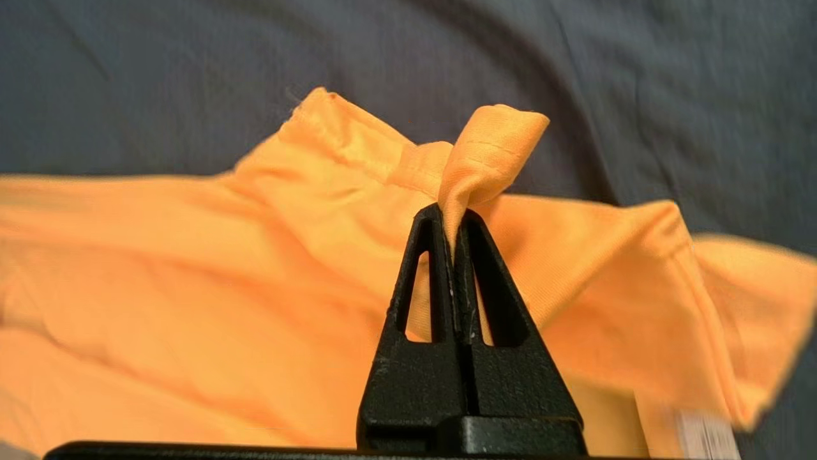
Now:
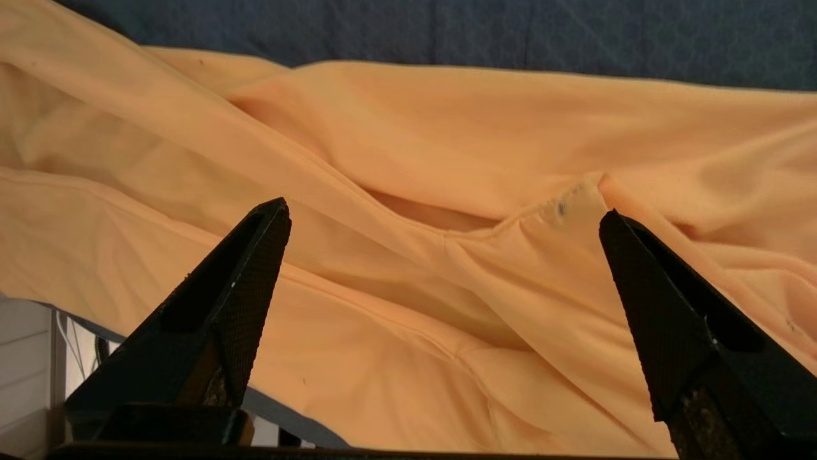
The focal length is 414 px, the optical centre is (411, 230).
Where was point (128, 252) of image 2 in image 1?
[51, 392]
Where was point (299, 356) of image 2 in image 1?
out of view
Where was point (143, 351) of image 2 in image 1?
on the gripper
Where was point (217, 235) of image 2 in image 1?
[117, 373]
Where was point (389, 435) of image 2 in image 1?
out of view
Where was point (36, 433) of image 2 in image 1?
out of view
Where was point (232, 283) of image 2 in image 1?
on the gripper
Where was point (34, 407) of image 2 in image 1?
out of view
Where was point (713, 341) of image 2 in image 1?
on the gripper
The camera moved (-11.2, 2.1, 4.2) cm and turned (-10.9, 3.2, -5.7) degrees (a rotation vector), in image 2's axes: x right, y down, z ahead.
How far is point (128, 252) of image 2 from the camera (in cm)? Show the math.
In image 1: (51, 392)
Lens distortion: small
Without the rotation = (51, 392) rotated by (10.9, -3.2, 5.7) degrees = (16, 276)
Disparity in x = 16 - 128 = -112 px
Pixels from centre = 16 - 411 = -395 px
Depth = (focal length × move right - pixels from centre × move ahead) / disparity = (414 × (-11.2) - (-395) × 4.2) / (-112) = (-4636.8 - (-1659)) / (-112) = -2977.8 / (-112) = 26.6 cm
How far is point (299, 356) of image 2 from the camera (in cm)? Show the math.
In image 1: out of view, so can't triangulate
Depth by eye ≈ 23.7 cm
